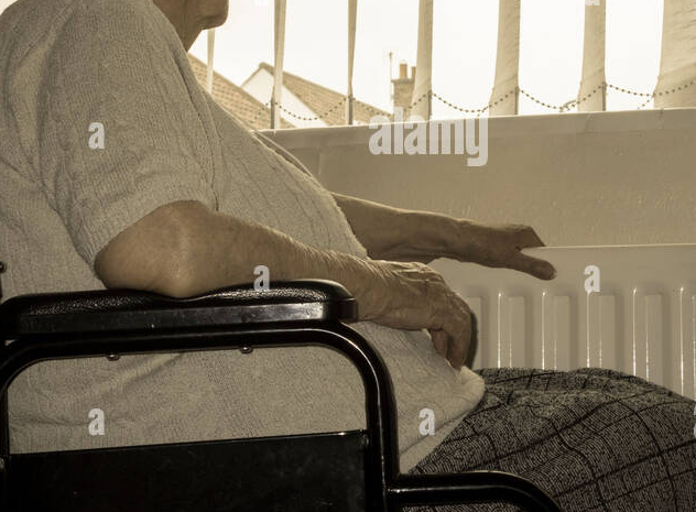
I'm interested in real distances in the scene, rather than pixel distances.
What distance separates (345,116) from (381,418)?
131 centimetres

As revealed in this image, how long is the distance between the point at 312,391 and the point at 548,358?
862 millimetres

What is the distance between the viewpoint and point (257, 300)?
849mm

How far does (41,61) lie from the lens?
3.31 ft

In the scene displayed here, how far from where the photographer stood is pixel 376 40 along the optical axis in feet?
6.81

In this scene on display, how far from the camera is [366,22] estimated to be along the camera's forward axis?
208cm

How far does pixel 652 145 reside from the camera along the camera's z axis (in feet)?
6.15

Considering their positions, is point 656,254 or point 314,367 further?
point 656,254

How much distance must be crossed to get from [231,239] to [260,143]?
29 cm

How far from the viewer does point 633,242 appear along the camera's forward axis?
1901mm

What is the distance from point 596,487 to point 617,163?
0.97m

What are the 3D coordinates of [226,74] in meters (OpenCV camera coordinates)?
(-0.23, -0.34, 2.20)

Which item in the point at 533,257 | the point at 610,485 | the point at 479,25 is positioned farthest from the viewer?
the point at 479,25

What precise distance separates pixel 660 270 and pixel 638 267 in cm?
3

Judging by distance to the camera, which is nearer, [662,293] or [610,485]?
[610,485]

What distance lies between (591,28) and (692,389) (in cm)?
60

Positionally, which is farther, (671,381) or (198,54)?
(198,54)

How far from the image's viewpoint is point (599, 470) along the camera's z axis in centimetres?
104

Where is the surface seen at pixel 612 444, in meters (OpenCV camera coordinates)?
(0.24, 0.17, 1.07)

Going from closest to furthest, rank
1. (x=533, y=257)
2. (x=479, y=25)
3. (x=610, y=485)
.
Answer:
(x=610, y=485), (x=533, y=257), (x=479, y=25)

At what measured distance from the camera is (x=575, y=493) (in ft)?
3.35

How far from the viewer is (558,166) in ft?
6.37

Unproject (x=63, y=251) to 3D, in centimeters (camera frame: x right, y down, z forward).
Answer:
(-24, 0, 101)
